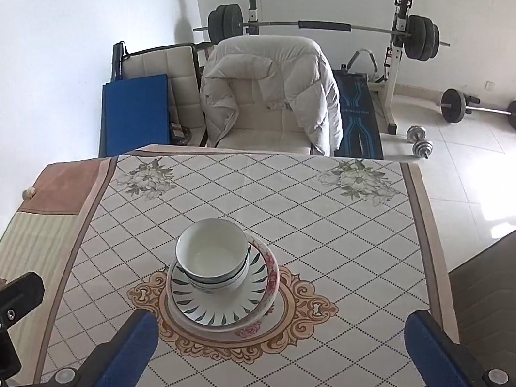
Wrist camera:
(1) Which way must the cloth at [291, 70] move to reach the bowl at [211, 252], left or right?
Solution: left
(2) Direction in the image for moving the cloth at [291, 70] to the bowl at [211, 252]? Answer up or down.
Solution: down
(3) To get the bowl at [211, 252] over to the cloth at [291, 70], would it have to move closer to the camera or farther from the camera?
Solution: farther
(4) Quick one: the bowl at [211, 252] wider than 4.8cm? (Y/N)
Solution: Y
